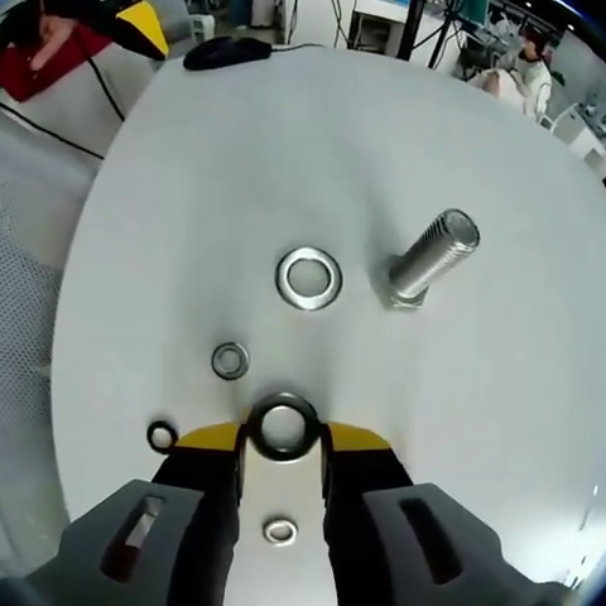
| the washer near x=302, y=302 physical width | 3.5 cm. |
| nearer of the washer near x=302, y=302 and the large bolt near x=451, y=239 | The large bolt. |
